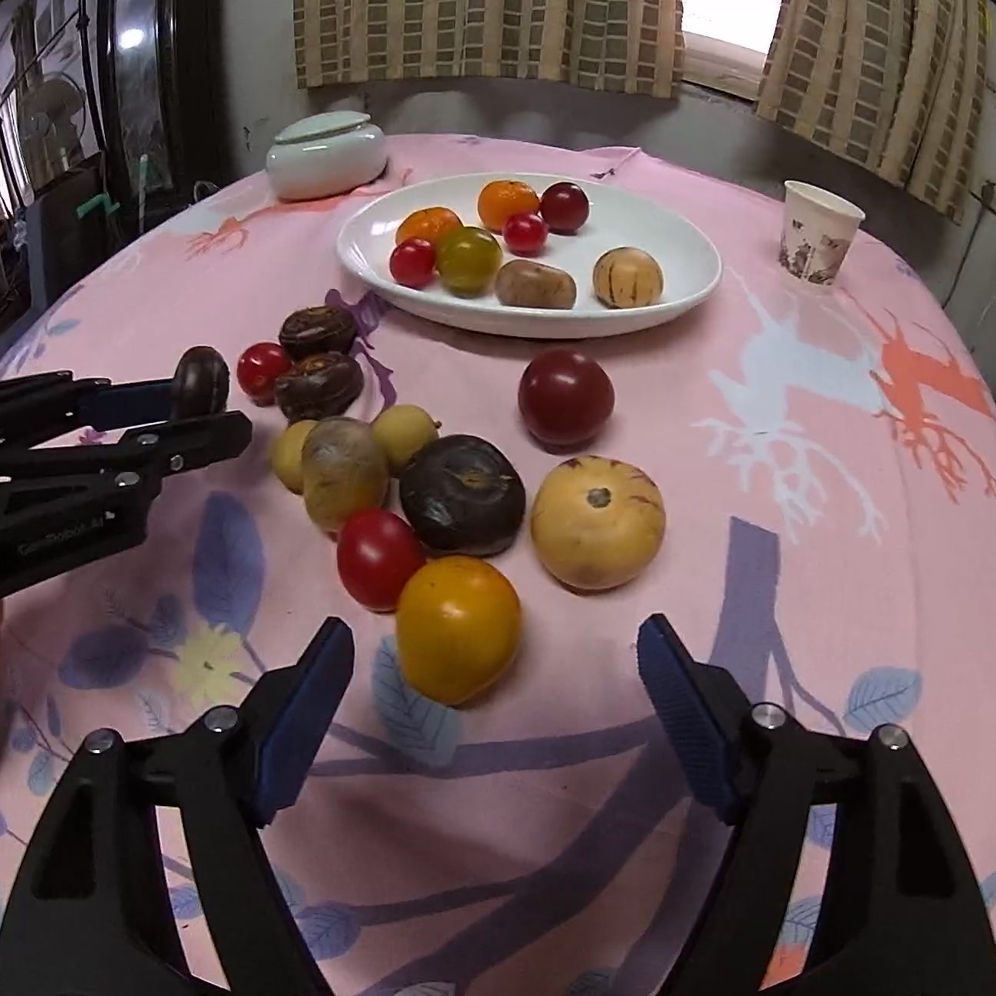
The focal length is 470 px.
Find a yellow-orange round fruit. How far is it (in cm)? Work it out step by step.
Position in the image: (458, 610)
Edges: (458, 556), (458, 704)
Size in the image = 704 - 556 = 148 px
True size ~ 4.2 cm
Distance = focal length * true size / size in the image = 470 * 4.2 / 148 = 13.3 cm
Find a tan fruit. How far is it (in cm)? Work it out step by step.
Position in the image: (599, 513)
Edges: (532, 510), (662, 539)
Size in the image = sqrt((662 - 532)**2 + (539 - 510)**2) = 133 px
True size ~ 4.3 cm
Distance = focal length * true size / size in the image = 470 * 4.3 / 133 = 15.2 cm
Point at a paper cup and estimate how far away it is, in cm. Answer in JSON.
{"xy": [820, 223], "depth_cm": 24.9}
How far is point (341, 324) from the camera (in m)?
0.22
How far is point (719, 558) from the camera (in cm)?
16.6
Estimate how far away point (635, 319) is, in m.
0.21
